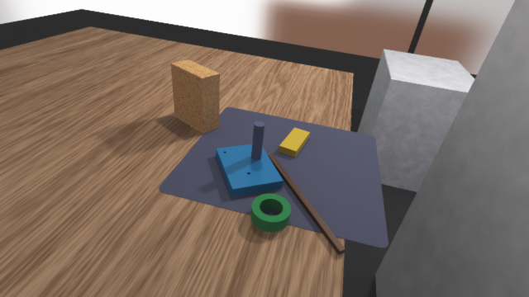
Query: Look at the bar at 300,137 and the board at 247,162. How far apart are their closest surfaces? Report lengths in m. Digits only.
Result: 0.032
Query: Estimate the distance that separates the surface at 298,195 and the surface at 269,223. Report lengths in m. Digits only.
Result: 0.081
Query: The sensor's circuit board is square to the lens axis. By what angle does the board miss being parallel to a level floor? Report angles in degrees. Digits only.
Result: 56
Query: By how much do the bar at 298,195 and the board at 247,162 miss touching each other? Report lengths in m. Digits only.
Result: 0.005
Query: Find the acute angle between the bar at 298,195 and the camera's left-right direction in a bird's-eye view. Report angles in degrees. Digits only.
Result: 66
